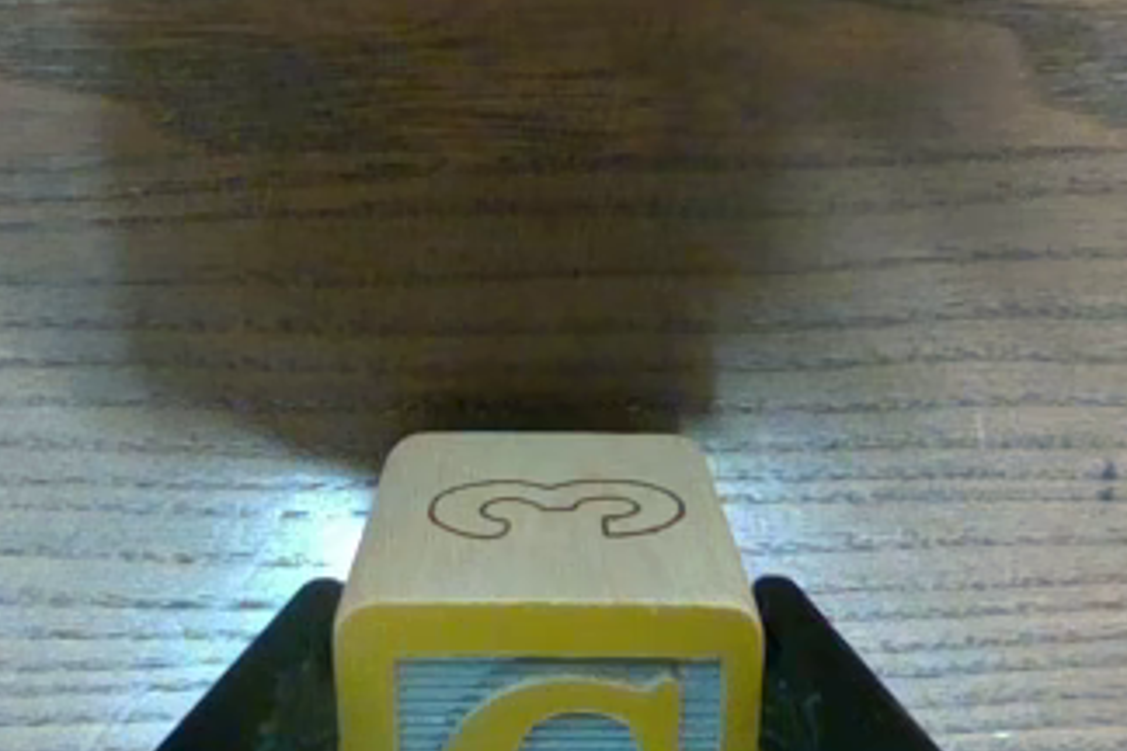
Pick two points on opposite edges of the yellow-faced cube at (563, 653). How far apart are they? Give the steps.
Physical size ≈ 2.9 cm
Endpoints: (335, 653), (760, 653)
Apparent size = 760 − 335 = 425 px
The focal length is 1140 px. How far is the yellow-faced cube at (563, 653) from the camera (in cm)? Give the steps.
Distance from the camera = focal length × physical size / apparent size = 1140 × 2.9 / 425 = 7.8 cm
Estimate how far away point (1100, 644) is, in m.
0.124
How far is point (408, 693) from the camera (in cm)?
7.7
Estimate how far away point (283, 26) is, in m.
0.100
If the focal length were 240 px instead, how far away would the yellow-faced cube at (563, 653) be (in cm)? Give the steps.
Distance from the camera = focal length × physical size / apparent size = 240 × 2.9 / 425 = 1.6 cm
